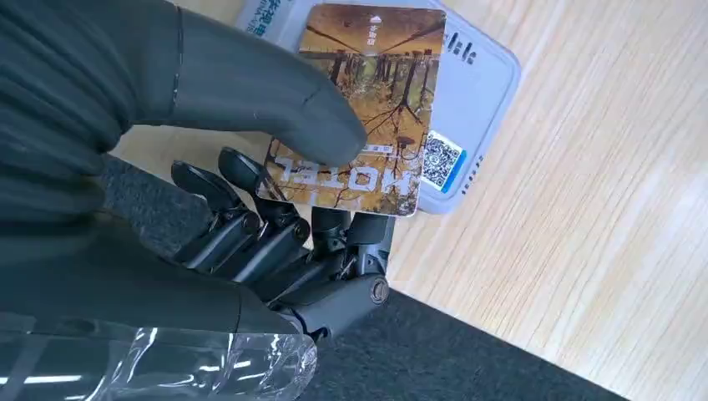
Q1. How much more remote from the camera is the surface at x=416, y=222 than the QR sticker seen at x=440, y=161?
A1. 3.4cm

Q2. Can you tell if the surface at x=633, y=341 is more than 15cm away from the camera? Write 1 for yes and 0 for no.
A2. 1

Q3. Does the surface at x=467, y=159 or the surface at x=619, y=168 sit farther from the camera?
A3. The surface at x=619, y=168

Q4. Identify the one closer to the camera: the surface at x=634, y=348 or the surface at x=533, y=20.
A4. The surface at x=533, y=20

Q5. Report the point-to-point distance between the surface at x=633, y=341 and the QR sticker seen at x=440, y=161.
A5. 20.3cm

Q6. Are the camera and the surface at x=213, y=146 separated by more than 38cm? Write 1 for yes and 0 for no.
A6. 0

